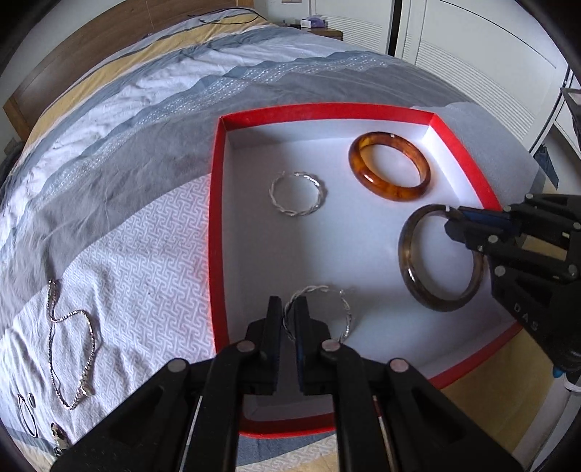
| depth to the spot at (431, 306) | 4.5 in |
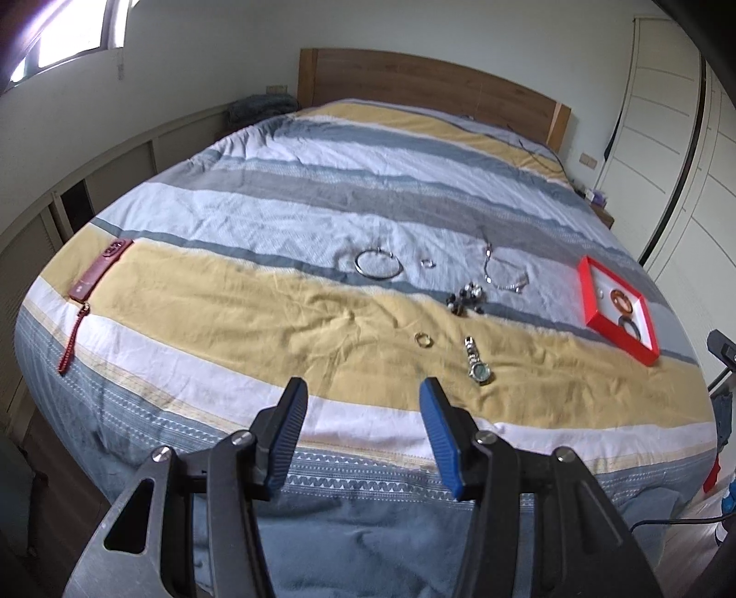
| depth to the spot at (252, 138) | 33.6 in |
